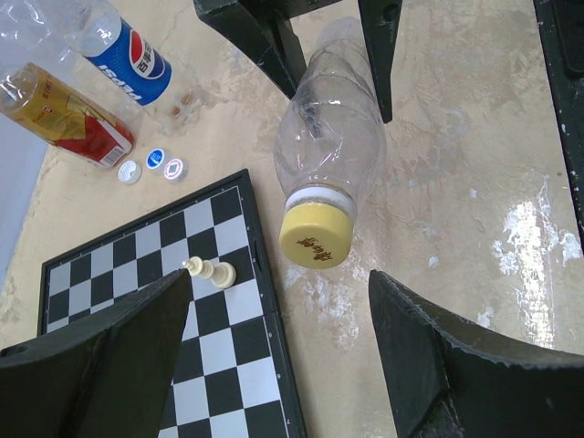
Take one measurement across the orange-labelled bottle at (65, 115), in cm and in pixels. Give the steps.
Actual size ≈ 7.3 cm
Endpoints: (48, 142), (80, 93)
Size in the image = √((80 - 48)² + (142 - 93)²) = 59 px
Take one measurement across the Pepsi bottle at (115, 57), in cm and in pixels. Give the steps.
Actual size ≈ 5.6 cm
Endpoints: (102, 72), (138, 34)
Size in the image = √((138 - 102)² + (72 - 34)²) = 52 px
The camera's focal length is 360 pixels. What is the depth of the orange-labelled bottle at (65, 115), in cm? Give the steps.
Depth = focal length × actual size / size in the image = 360 × 7.3 / 59 = 44.5 cm
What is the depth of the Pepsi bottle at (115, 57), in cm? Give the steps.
Depth = focal length × actual size / size in the image = 360 × 5.6 / 52 = 38.8 cm
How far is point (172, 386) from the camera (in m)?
0.34
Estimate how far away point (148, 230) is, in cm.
41.3
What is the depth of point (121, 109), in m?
0.54
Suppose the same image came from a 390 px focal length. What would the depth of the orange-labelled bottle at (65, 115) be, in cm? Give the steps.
Depth = focal length × actual size / size in the image = 390 × 7.3 / 59 = 48.3 cm
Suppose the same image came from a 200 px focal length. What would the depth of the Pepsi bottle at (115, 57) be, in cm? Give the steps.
Depth = focal length × actual size / size in the image = 200 × 5.6 / 52 = 21.5 cm
